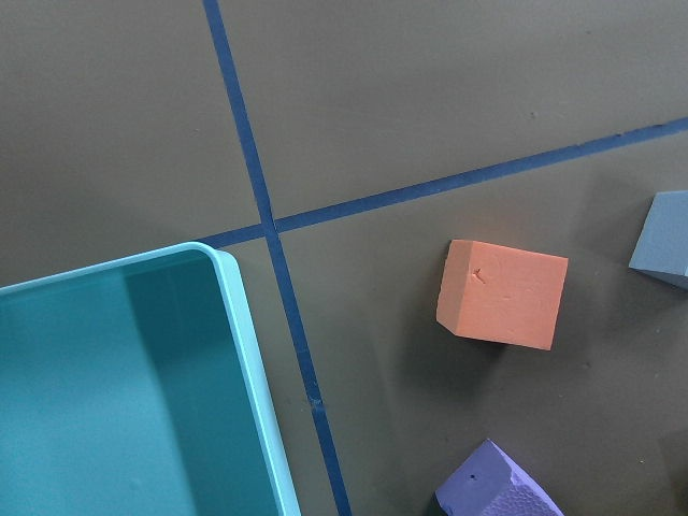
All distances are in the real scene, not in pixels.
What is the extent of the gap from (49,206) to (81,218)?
23 mm

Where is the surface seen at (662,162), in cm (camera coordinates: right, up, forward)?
(24.0, 7.4, 37.6)

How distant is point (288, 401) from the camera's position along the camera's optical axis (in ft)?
1.204

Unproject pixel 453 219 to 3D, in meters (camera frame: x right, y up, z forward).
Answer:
(0.080, 0.030, 0.368)

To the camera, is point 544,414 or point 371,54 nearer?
point 371,54

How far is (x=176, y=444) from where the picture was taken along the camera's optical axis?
361 millimetres

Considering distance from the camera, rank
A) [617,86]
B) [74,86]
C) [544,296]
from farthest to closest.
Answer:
[617,86] > [74,86] > [544,296]

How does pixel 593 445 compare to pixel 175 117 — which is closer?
pixel 175 117

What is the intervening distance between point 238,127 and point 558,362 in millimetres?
295

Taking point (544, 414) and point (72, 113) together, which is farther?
point (544, 414)

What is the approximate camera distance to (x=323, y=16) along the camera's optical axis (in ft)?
1.160

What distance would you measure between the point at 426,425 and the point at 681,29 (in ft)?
1.157

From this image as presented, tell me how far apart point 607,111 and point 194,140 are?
30.4 centimetres

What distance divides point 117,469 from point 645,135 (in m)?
0.459

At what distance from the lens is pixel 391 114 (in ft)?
1.183

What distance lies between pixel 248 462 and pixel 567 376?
0.810 feet

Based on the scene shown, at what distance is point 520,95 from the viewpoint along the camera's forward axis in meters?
0.366

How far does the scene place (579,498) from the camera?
0.387 m

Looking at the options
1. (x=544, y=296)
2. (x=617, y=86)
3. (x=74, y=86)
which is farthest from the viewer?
(x=617, y=86)

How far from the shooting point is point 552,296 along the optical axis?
1.036 ft

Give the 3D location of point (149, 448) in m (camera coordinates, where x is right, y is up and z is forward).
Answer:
(-0.140, -0.135, 0.360)

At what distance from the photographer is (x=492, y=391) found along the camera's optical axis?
0.378 meters

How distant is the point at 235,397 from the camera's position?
0.361m
